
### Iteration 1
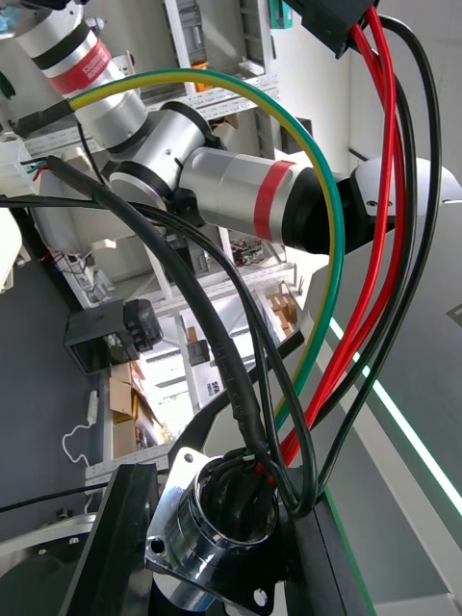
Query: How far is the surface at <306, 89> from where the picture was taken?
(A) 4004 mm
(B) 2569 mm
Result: (B) 2569 mm
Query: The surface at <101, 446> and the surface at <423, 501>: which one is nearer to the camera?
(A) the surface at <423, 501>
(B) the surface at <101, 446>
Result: (A) the surface at <423, 501>
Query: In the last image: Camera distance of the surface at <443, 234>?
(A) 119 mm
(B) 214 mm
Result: (B) 214 mm

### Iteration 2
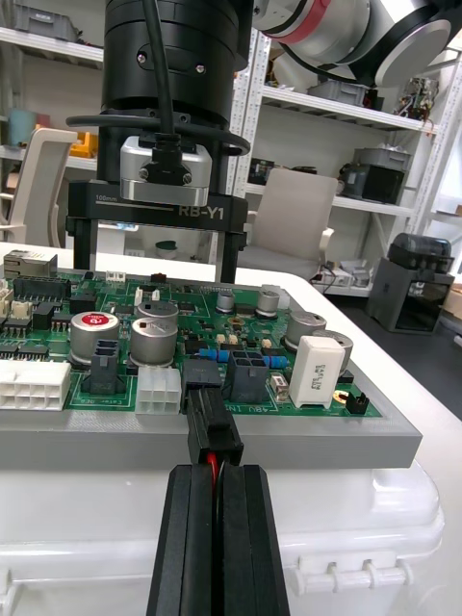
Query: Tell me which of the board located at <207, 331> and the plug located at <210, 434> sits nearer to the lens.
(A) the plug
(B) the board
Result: (A) the plug
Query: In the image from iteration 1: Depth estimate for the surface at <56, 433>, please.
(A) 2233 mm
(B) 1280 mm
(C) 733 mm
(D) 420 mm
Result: (A) 2233 mm
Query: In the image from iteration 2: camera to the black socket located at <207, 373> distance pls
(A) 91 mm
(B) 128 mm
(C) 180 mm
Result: (B) 128 mm
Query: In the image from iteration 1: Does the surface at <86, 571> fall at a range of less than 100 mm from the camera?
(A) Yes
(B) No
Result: (A) Yes
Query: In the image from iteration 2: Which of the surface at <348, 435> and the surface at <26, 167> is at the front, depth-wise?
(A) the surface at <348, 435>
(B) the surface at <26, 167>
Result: (A) the surface at <348, 435>
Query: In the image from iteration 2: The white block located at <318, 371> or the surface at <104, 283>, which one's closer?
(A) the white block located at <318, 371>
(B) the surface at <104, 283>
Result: (A) the white block located at <318, 371>
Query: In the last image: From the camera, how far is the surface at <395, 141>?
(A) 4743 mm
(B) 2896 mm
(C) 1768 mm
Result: (B) 2896 mm
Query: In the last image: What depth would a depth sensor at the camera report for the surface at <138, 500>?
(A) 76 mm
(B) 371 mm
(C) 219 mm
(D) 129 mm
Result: (D) 129 mm
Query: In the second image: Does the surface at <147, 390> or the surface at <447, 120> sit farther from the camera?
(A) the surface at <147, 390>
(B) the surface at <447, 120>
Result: (B) the surface at <447, 120>
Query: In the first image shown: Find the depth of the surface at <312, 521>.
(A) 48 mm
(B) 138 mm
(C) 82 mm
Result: (C) 82 mm
